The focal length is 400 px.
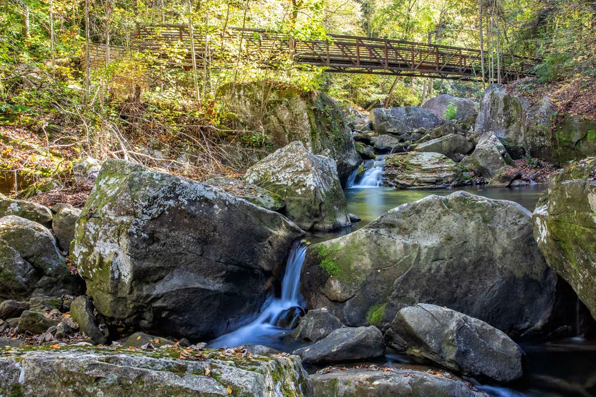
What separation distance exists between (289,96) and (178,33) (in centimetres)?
535

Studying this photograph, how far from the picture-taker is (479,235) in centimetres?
507

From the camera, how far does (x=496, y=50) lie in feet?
74.0

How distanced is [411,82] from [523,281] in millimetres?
35330

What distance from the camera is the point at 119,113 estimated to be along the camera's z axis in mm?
11708

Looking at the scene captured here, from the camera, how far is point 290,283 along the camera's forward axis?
602cm

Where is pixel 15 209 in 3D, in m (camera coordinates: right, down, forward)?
(-4.66, 0.19, 6.76)

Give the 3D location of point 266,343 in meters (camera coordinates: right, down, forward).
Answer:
(-0.39, 1.84, 5.05)

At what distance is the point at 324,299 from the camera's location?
5.40 m

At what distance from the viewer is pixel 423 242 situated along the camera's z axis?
17.0ft

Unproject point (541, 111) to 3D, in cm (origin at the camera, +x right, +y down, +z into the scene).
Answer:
(1023, -364, 1627)

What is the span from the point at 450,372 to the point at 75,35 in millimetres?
14667

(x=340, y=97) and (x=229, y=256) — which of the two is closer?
(x=229, y=256)

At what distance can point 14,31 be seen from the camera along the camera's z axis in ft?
39.8

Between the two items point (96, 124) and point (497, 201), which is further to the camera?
point (96, 124)

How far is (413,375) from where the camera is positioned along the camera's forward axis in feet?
11.4

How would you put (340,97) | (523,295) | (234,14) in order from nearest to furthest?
(523,295) < (234,14) < (340,97)

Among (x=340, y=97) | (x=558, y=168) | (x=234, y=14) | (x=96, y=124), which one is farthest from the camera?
(x=340, y=97)

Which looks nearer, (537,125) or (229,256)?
(229,256)

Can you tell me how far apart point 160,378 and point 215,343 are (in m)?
3.70

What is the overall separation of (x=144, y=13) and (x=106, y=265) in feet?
51.2

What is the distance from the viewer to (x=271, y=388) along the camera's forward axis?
1744 mm

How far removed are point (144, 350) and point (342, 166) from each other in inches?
527
